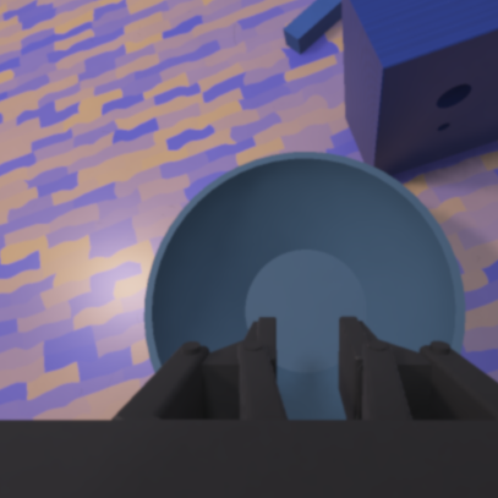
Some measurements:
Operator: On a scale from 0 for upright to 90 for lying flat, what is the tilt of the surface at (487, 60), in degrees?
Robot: ~0°
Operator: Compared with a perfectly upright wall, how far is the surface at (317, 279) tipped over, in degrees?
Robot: ~90°
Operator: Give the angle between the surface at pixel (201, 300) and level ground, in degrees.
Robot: ~49°
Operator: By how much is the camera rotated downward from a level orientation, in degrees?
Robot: ~69°
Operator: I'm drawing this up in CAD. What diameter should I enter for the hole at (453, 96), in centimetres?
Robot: ~1.4 cm
